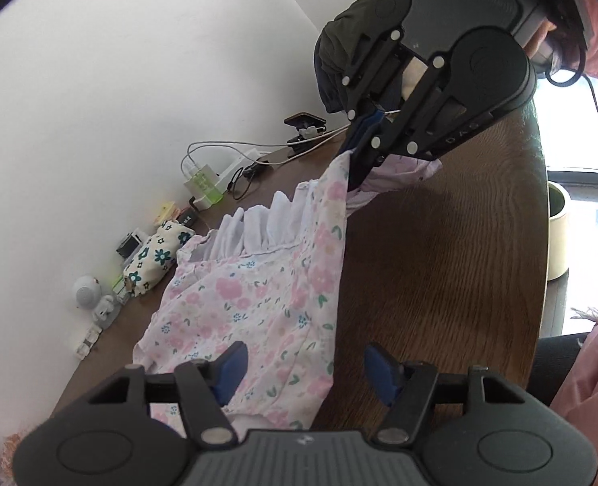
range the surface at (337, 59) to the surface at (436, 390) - 854mm
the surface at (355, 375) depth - 166mm
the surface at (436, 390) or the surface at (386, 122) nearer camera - the surface at (436, 390)
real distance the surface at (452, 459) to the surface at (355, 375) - 130mm
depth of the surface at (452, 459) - 41mm
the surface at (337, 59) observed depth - 721mm
